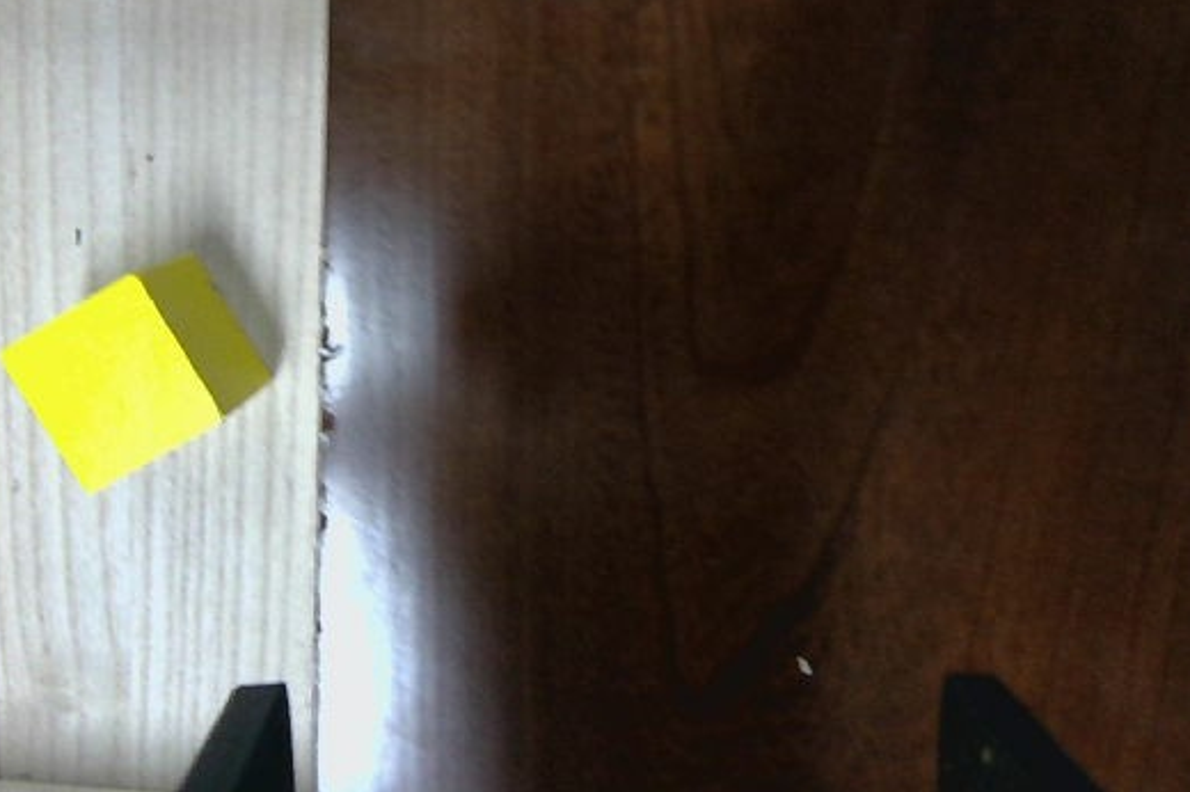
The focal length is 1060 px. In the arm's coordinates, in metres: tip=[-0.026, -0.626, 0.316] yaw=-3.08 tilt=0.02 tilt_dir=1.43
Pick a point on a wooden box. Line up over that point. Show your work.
Wooden box: pixel (58, 53)
Where the gripper would land: (579, 494)
Error right in the image ~ -0.161 m
Error up in the image ~ 0.123 m
Image right, in the arm's axes = (cos(yaw), sin(yaw)) = (cos(-3.08), sin(-3.08)) = (-0.998, -0.062)
Image up, in the arm's axes = (-sin(yaw), cos(yaw)) = (0.062, -0.998)
Move = error right * image right + error up * image up = -0.161 * (-0.998, -0.062) + 0.123 * (0.062, -0.998) = (0.168, -0.113) m
Goal = tip + move = (-0.026, -0.626) + (0.168, -0.113) = (0.142, -0.739) m
Distance to move = sqrt(0.168**2 + (-0.113)**2) = 0.202 m
Lined up to begin with (within 0.02 m)? 0.202 >= 0.02, so no
